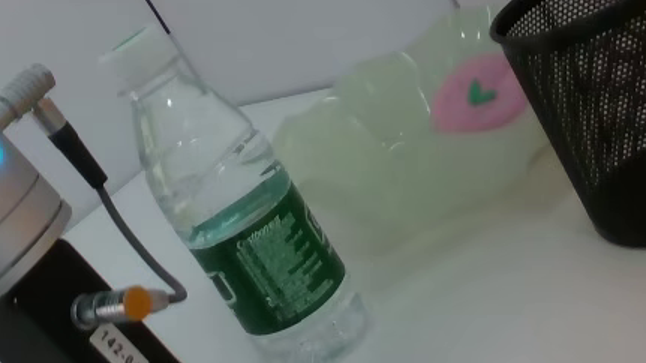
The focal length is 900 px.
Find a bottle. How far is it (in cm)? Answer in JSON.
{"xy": [222, 188], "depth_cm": 40.6}
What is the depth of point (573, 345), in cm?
34.7
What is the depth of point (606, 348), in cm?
33.6
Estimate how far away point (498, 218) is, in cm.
46.3
